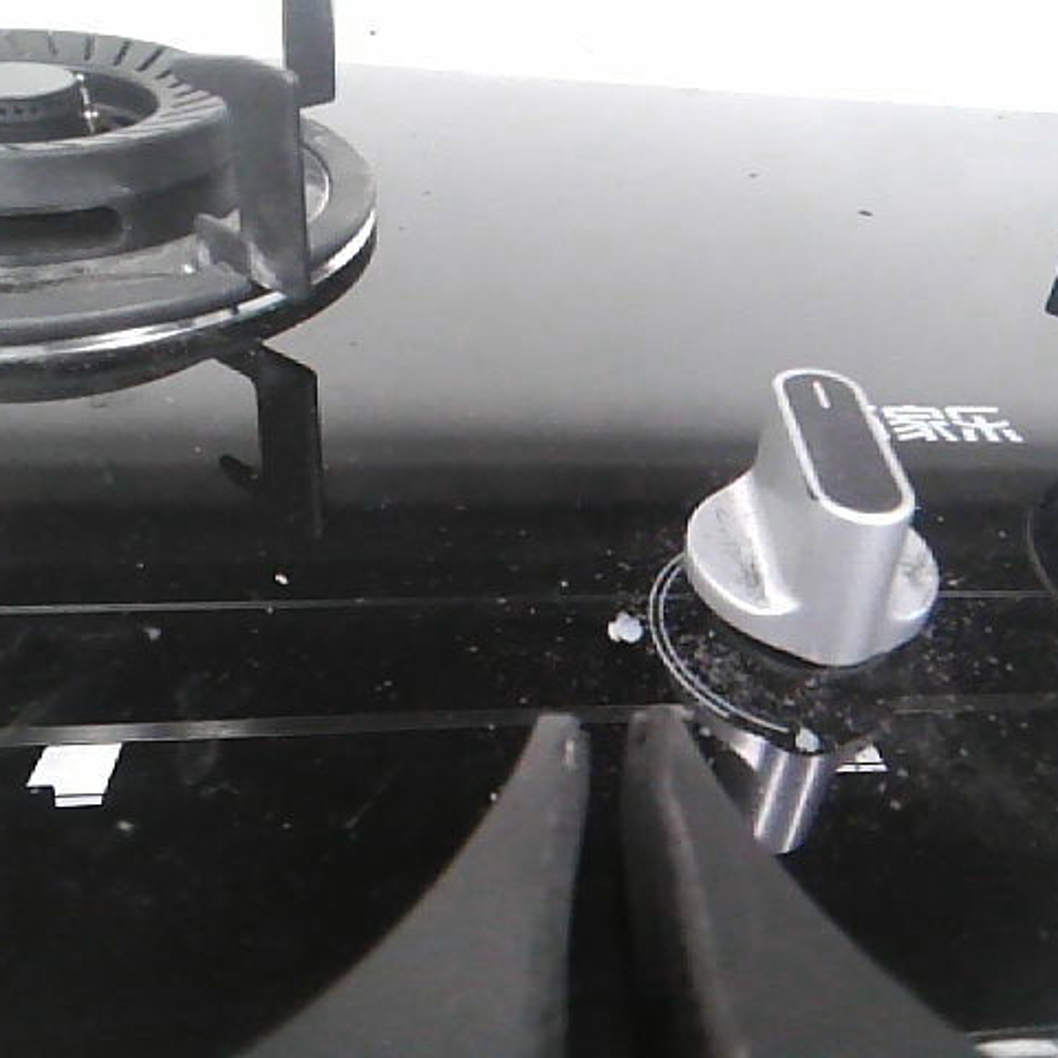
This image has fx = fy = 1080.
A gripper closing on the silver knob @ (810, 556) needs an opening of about 4 cm.
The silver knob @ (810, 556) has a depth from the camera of 16 cm.
